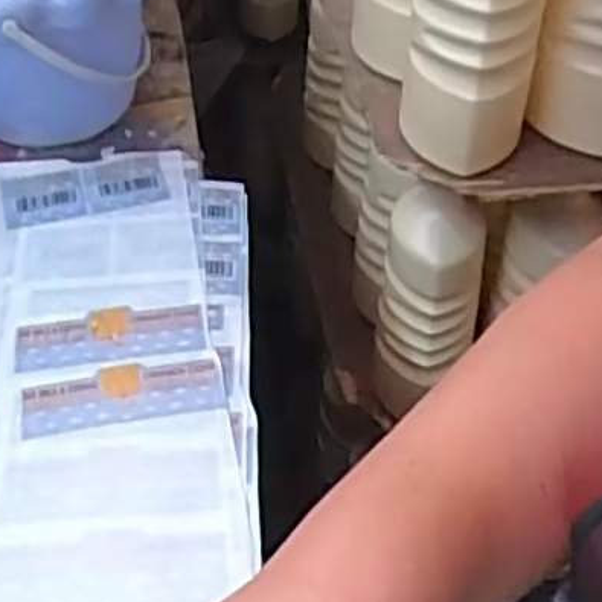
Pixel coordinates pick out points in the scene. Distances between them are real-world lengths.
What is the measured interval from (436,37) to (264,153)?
0.57 metres

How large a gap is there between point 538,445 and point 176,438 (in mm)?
197

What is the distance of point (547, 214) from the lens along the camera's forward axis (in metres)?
0.71

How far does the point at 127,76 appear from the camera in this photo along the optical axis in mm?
590

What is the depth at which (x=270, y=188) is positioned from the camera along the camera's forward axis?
1122mm

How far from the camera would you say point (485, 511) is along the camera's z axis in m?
0.28

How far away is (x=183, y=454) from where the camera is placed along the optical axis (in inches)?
17.42

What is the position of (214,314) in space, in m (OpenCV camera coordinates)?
(-0.045, 0.007, 0.507)

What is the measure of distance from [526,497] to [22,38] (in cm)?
37.2

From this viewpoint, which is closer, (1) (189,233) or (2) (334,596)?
(2) (334,596)

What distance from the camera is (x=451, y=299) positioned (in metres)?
0.70

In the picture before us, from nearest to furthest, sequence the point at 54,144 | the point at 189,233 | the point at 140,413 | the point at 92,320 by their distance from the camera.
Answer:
1. the point at 140,413
2. the point at 92,320
3. the point at 189,233
4. the point at 54,144

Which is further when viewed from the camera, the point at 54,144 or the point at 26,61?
the point at 54,144

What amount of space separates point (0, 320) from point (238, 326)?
0.12 m

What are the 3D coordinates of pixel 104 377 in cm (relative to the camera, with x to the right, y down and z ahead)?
(-9.5, 3.7, 47.4)

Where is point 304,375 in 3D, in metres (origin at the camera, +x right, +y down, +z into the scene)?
(0.004, 0.098, 1.288)

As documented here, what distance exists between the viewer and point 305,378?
129.1cm

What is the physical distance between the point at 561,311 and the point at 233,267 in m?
0.23

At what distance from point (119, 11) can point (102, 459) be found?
256 mm

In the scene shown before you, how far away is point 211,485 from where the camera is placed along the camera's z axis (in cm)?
43.2

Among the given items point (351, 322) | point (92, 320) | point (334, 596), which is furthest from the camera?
point (351, 322)

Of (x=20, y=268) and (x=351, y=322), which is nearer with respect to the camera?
(x=20, y=268)

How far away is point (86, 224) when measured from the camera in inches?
22.05
